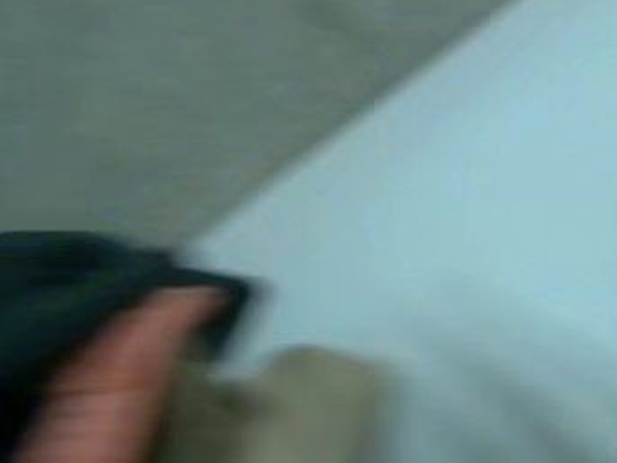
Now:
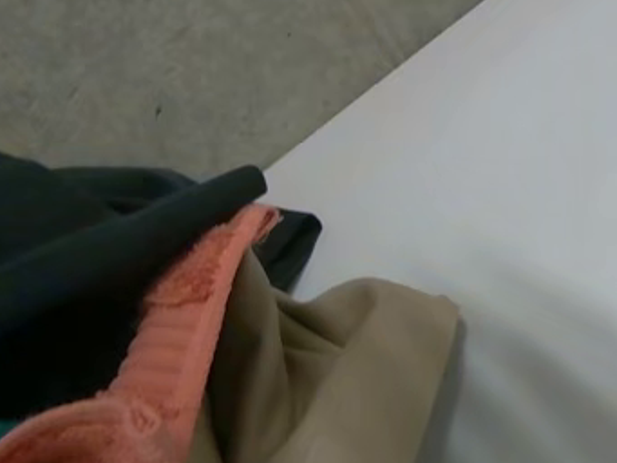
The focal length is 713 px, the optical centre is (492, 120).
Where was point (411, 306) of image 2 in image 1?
[341, 379]
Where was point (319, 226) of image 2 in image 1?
[268, 288]
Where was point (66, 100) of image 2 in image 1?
[9, 155]
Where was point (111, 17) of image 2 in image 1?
[59, 71]
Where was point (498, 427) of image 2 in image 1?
out of view
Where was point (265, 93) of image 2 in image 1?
[216, 146]
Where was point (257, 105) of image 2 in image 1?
[209, 159]
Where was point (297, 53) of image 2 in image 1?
[250, 107]
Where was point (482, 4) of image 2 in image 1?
[437, 58]
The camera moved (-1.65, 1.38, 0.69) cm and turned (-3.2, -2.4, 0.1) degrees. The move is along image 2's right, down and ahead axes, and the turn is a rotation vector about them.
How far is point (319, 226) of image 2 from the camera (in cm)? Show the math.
Match in image 1: (268, 288)
Lens distortion: small
With the camera's turn undone = (268, 288) rotated by (3.2, 2.4, -0.1) degrees = (303, 245)
Parallax in y = 245 - 226 = 19 px
Pixels from centre = 245 - 120 = 125 px
Depth = (focal length × move down - pixels from centre × move ahead) / parallax = (713 × 1.38 - 125 × 0.69) / 19 = (983.94 - 86.25) / 19 = 897.69 / 19 = 47.2 cm
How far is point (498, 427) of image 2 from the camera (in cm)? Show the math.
Match in image 1: out of view, so can't triangulate
Estimated depth ≈ 25.4 cm
